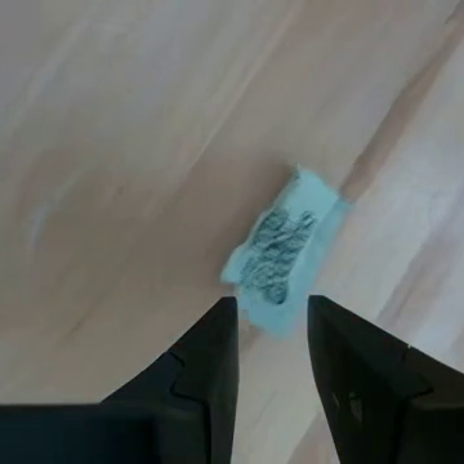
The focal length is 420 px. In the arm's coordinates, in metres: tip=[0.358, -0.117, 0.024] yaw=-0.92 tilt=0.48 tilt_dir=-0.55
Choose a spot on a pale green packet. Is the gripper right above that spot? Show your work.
Pale green packet: at (282, 245)
Where the gripper would land: (244, 293)
Gap right in the image ≈ 0.015 m
Gap up in the image ≈ 0.013 m
Image right, in the arm's axes = (cos(yaw), sin(yaw)) = (cos(-0.92), sin(-0.92)) = (0.606, -0.796)
Image up, in the arm's axes = (-sin(yaw), cos(yaw)) = (0.796, 0.606)
Move = gap right × image right + gap up × image up = 0.015 × (0.606, -0.796) + 0.013 × (0.796, 0.606) = (0.019, -0.004) m
Goal = tip + move = (0.358, -0.117) + (0.019, -0.004) = (0.377, -0.121) m
Distance to move = √(0.019² + (-0.004)²) = 0.019 m
Lined up (within 0.02 m)? 0.019 < 0.02, so yes
